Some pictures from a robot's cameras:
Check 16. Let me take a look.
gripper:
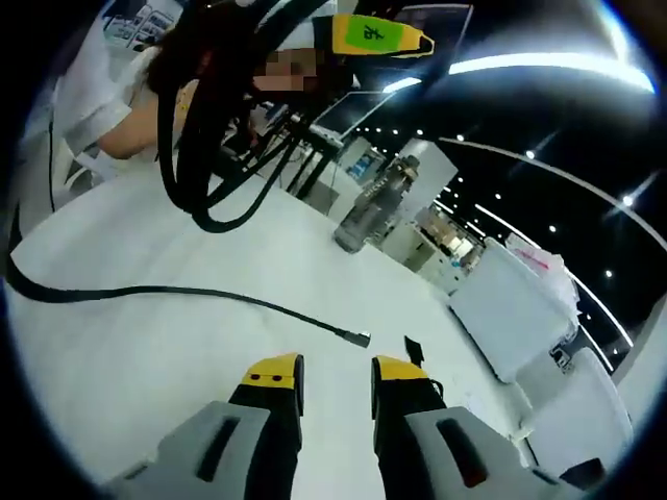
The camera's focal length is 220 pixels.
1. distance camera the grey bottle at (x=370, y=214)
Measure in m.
~0.442 metres
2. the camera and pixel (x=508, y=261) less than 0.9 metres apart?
yep
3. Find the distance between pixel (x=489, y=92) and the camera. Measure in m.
~1.906 metres
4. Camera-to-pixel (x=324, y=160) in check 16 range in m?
~0.810 metres
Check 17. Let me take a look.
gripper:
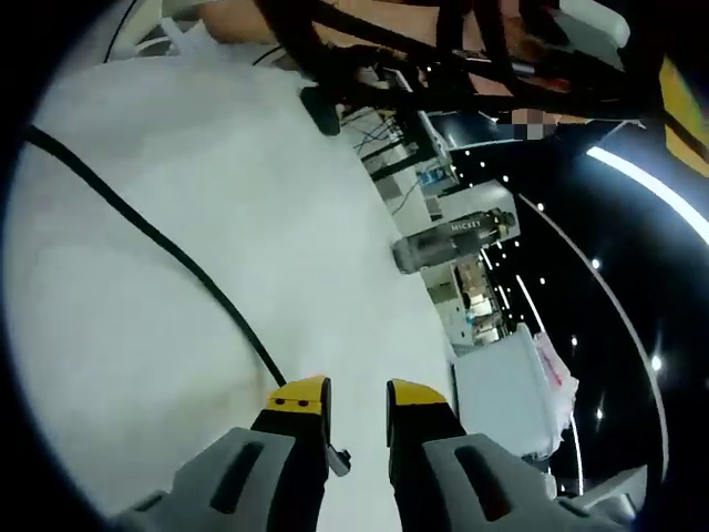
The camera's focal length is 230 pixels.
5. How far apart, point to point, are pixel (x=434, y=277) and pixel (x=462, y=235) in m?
~3.609 metres
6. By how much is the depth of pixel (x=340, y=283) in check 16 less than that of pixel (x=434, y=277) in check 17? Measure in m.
3.500 metres
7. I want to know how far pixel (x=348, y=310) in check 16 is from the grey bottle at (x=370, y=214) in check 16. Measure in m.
~0.222 metres
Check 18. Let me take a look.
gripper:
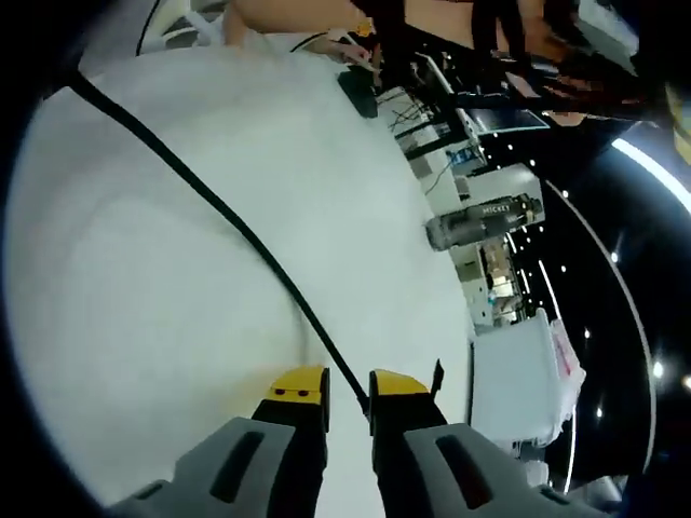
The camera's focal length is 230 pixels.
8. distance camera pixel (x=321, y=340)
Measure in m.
~0.136 metres
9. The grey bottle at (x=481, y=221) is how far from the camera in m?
~0.373 metres
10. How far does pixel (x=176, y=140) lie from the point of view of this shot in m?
~0.080 metres
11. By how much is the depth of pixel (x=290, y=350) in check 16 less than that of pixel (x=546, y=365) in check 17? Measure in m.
0.331 metres
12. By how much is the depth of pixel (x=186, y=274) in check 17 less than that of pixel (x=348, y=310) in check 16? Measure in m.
0.202 metres
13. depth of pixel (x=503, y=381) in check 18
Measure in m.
~0.496 metres
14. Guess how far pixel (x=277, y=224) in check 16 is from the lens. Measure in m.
~0.367 metres
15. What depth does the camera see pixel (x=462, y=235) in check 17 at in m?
~0.382 metres
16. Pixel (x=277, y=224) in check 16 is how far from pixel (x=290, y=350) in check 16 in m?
~0.242 metres
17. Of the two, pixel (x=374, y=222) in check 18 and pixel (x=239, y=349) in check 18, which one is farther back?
pixel (x=374, y=222) in check 18
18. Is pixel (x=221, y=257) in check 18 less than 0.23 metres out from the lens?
yep
